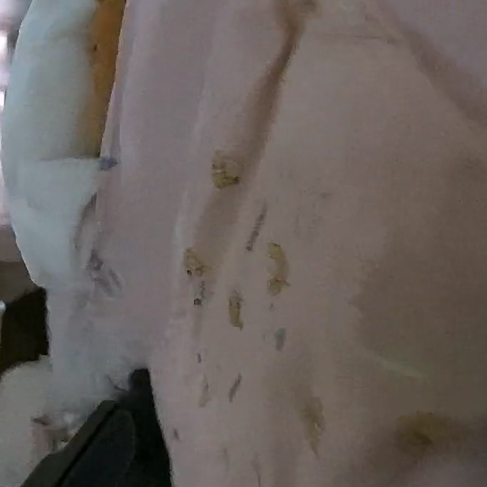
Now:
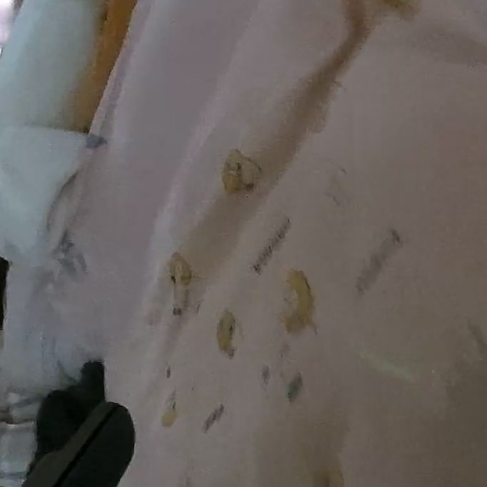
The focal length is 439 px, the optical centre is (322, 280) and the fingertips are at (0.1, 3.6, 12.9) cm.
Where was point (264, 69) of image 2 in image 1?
[230, 76]
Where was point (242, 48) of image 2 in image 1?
[212, 60]
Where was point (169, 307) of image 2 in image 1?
[190, 300]
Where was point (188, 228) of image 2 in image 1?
[193, 226]
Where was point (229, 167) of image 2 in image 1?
[215, 167]
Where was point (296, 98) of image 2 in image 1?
[257, 97]
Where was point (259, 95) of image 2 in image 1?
[230, 99]
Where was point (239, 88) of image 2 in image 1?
[215, 95]
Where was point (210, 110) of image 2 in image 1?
[198, 118]
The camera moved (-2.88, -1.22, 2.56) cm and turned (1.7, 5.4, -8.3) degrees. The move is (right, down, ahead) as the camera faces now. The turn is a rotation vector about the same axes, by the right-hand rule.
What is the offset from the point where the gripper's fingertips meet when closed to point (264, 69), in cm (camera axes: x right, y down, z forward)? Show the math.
Match in image 1: (230, 76)
Lens distortion: large, but it mostly cancels out here
With the camera's turn undone = (230, 76) rotated by (-1.7, -5.4, 8.3) degrees = (218, 73)
Shift in x = 218 - 264 = -46 px
Pixels from centre = 218 - 322 = -104 px
Depth = (focal length · move right - pixels from centre · move ahead) / shift = (439 · (-2.88) - (-104) · 2.56) / (-46) = (-1264.32 - (-266.24)) / (-46) = -998.08 / (-46) = 21.7 cm
Right of the camera ≈ -3.1 cm
Down from the camera ≈ -11.5 cm
Offset = (right, down, depth) - fingertips = (-3.1, -11.5, 21.7) - (0.1, 3.6, 12.9) = (-3.2, -15.1, 8.8) cm
Is that point where the fingertips would close? no
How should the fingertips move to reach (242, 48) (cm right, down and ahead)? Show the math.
Match in image 1: (212, 60)
Lens distortion: large, but it mostly cancels out here
With the camera's turn undone = (212, 60) rotated by (-1.7, -5.4, 8.3) degrees = (202, 54)
Shift in x = 202 - 242 = -40 px
Pixels from centre = 202 - 322 = -120 px
Depth = (focal length · move right - pixels from centre · move ahead) / shift = (439 · (-2.88) - (-120) · 2.56) / (-40) = (-1264.32 - (-307.2)) / (-40) = -957.12 / (-40) = 23.9 cm
Right of the camera ≈ -4.9 cm
Down from the camera ≈ -14.2 cm
Offset = (right, down, depth) - fingertips = (-4.9, -14.2, 23.9) - (0.1, 3.6, 12.9) = (-5.0, -17.8, 11.0) cm
Is that point where the fingertips would close? no
